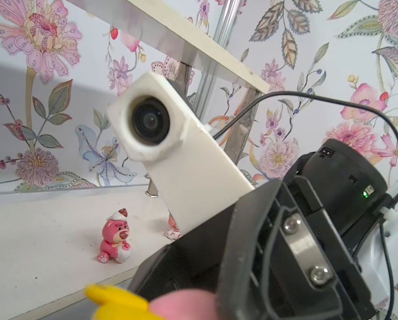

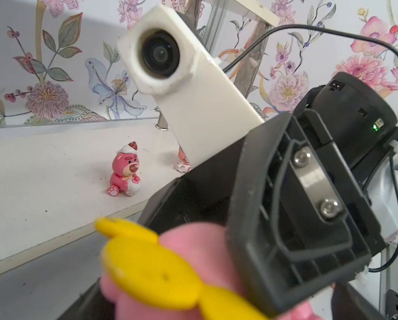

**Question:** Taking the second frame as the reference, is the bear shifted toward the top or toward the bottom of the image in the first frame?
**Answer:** toward the bottom

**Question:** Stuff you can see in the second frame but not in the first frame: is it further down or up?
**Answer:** down

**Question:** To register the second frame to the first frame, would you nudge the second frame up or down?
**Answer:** down

